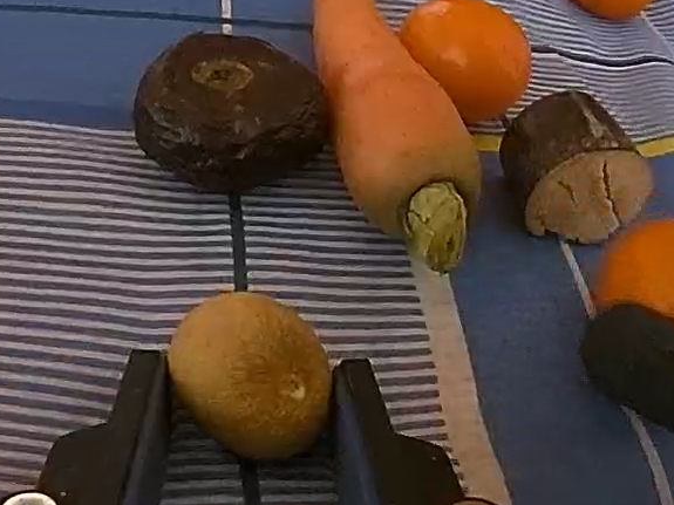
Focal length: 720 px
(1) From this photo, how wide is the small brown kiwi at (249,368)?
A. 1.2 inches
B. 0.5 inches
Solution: A
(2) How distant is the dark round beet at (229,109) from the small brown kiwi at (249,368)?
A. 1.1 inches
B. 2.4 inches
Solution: B
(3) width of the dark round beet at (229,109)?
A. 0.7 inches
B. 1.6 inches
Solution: B
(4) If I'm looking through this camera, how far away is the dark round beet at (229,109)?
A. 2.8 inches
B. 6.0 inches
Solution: B
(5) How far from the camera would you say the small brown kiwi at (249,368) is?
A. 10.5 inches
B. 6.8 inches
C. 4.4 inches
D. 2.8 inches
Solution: C
